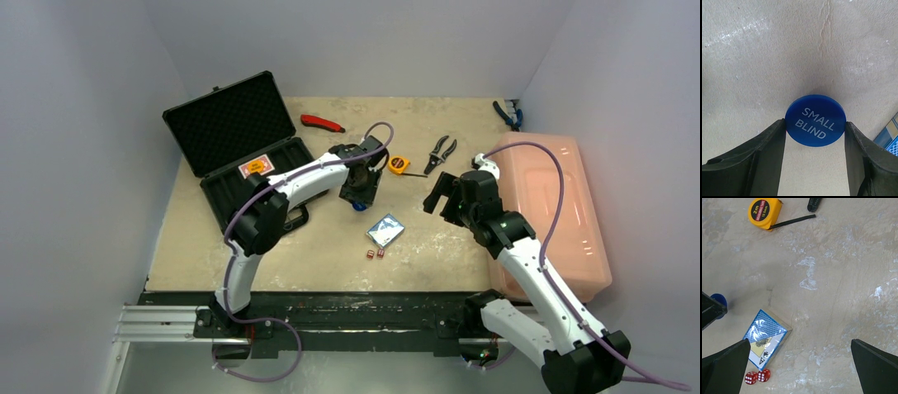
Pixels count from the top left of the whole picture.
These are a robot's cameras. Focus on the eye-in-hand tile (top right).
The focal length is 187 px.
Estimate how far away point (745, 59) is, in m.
0.142
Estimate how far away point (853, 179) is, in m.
0.098
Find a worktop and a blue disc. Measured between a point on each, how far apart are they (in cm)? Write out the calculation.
Worktop: at (769, 40), depth: about 13.7 cm
Blue disc: at (815, 120), depth: about 14.4 cm
Gap across the image: about 6.8 cm
Depth gap = 14.4 - 13.7 = 0.7 cm
Distance = sqrt(gap across the image^2 + depth gap^2) = sqrt(6.8^2 + 0.7^2) = 6.8 cm
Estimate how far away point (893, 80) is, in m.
0.160
